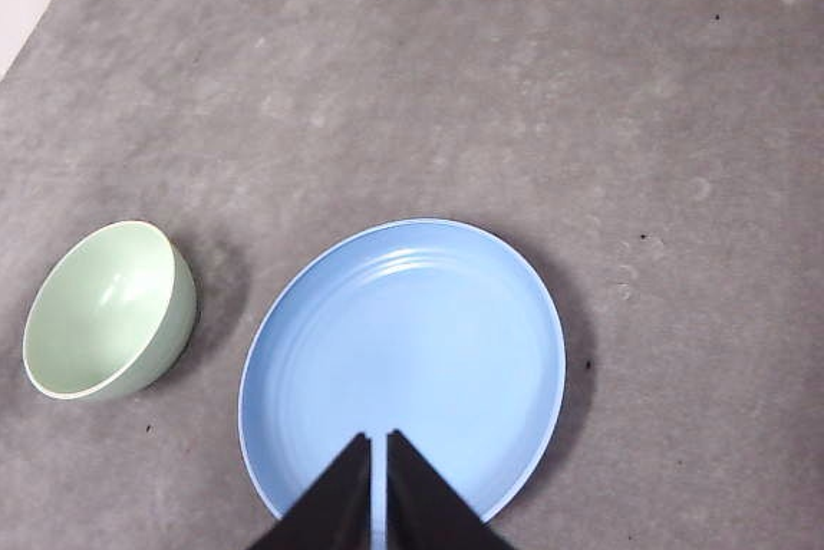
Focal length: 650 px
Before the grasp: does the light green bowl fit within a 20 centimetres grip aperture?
Yes

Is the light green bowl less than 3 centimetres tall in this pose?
No

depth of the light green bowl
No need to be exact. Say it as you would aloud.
Fifty-two centimetres

